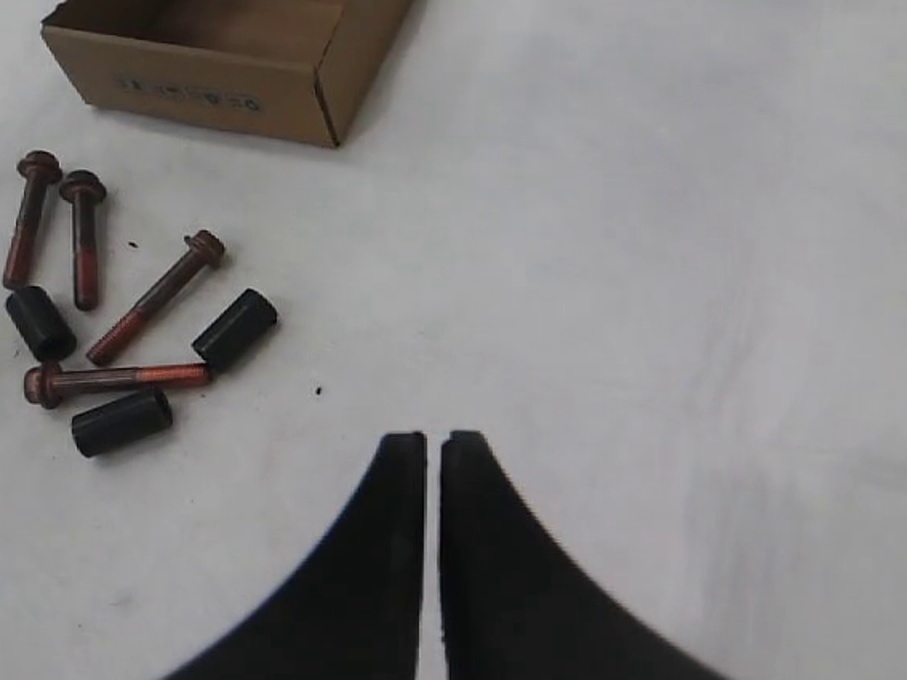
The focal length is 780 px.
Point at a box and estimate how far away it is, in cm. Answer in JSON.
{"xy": [240, 28], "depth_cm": 44.2}
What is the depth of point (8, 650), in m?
0.275
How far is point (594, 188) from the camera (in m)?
0.355
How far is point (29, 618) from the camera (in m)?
0.280
